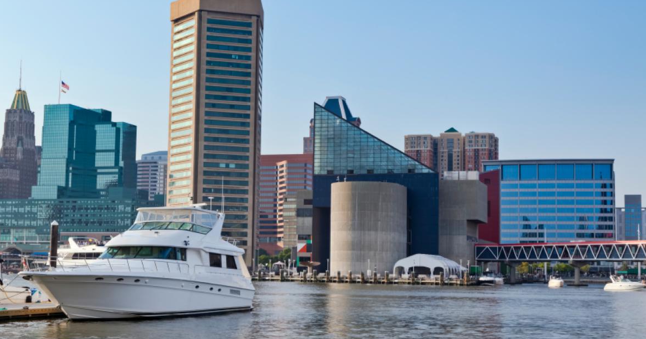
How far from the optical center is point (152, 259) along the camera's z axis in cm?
4462

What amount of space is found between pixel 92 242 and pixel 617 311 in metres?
45.0

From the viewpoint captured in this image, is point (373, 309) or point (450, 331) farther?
point (373, 309)

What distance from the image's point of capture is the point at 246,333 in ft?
138

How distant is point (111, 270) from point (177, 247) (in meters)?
4.90

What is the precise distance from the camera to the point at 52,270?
1641 inches

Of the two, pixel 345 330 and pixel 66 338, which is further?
pixel 345 330

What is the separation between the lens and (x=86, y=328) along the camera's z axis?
40425mm

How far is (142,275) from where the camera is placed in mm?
42123

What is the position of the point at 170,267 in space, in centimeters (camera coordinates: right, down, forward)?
(-830, 531, 4484)

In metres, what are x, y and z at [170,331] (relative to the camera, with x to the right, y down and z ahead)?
(-7.44, 7.89, 40.31)

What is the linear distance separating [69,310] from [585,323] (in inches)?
1329

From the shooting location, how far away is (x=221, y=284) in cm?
4935

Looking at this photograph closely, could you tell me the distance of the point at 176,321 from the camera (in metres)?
44.2

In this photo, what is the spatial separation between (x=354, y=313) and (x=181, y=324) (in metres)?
19.2

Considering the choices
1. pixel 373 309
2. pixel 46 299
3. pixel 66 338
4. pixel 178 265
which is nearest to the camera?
pixel 66 338

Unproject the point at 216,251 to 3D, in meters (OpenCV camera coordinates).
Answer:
(-6.31, 4.84, 48.88)

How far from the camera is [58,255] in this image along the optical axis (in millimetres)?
63029

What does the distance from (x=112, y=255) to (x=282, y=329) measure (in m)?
10.2

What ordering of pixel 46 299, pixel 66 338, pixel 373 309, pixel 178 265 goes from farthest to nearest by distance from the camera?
pixel 373 309 → pixel 46 299 → pixel 178 265 → pixel 66 338

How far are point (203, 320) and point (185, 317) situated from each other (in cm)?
103

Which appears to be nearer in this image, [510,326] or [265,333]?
[265,333]

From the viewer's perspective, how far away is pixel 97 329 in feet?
131
